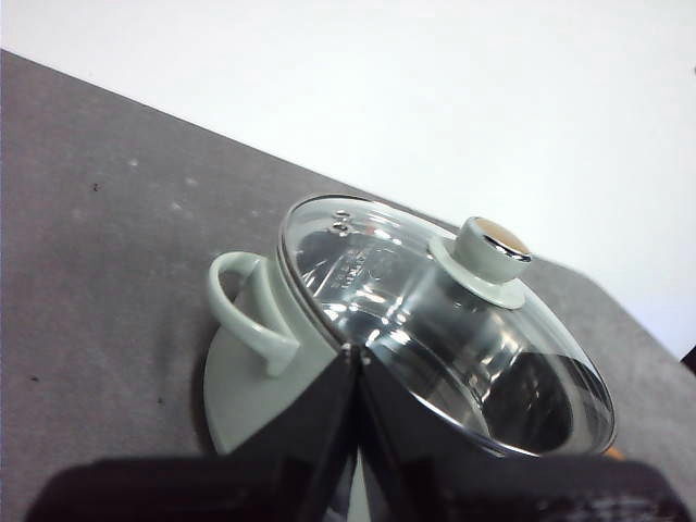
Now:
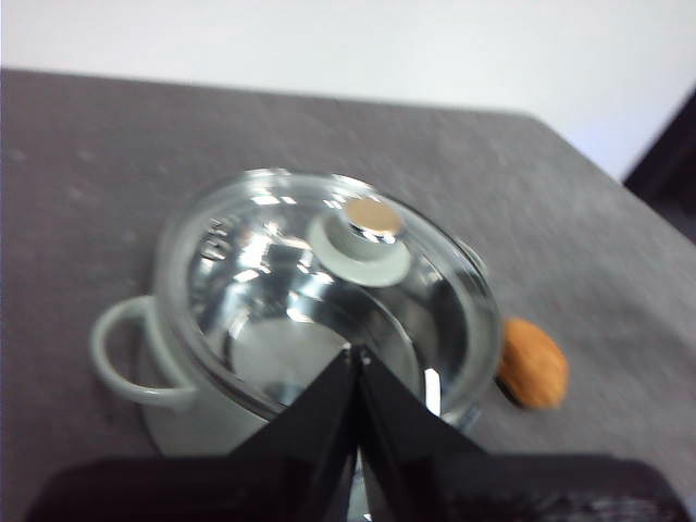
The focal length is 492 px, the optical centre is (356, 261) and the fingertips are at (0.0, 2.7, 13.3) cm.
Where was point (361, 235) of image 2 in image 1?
[492, 245]
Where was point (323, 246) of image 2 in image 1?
[442, 257]
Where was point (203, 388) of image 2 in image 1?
[311, 342]
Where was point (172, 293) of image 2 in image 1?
[290, 248]
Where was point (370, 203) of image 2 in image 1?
[497, 227]
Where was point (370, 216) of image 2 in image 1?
[500, 234]
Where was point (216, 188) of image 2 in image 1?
[337, 198]
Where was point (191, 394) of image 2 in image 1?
[294, 348]
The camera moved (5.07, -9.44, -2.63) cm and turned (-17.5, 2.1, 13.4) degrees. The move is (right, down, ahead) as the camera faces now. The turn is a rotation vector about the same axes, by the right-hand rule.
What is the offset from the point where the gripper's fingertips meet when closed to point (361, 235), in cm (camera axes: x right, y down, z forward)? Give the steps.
Same point in image 1: (492, 245)
Lens distortion: small
Without the rotation = (492, 245) rotated by (17.5, -2.1, -13.4) degrees = (455, 58)
Parallax in y = 58 - 235 = -177 px
Pixels from centre = 58 - 261 = -203 px
Depth = (focal length * move down - pixels from centre * move ahead) / parallax = (492 * (-9.44) - (-203) * (-2.63)) / (-177) = (-4644.48 - 533.89) / (-177) = -5178.37 / (-177) = 29.3 cm
Right of the camera = (x - centre x) * depth / focal length = (361 - 356) * 29.3 / 492 = 0.3 cm
Down from the camera = (y - centre y) * depth / focal length = (235 - 261) * 29.3 / 492 = -1.5 cm
From the fingertips = (right, down, depth) - fingertips = (0.3, -1.5, 29.3) - (0.0, 2.7, 13.3) = (0.3, -4.2, 16.0) cm
Between the fingers? no
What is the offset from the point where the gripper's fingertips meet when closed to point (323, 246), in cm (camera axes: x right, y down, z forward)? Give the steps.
Same point in image 1: (442, 257)
Lens distortion: small
Without the rotation = (442, 257) rotated by (17.5, -2.1, -13.4) degrees = (406, 84)
Parallax in y = 84 - 246 = -162 px
Pixels from centre = 84 - 261 = -177 px
Depth = (focal length * move down - pixels from centre * move ahead) / parallax = (492 * (-9.44) - (-177) * (-2.63)) / (-162) = (-4644.48 - 465.51) / (-162) = -5109.99 / (-162) = 31.5 cm
Right of the camera = (x - centre x) * depth / focal length = (323 - 356) * 31.5 / 492 = -2.1 cm
Down from the camera = (y - centre y) * depth / focal length = (246 - 261) * 31.5 / 492 = -1.0 cm
From the fingertips = (right, down, depth) - fingertips = (-2.1, -1.0, 31.5) - (0.0, 2.7, 13.3) = (-2.1, -3.7, 18.2) cm
Between the fingers? no
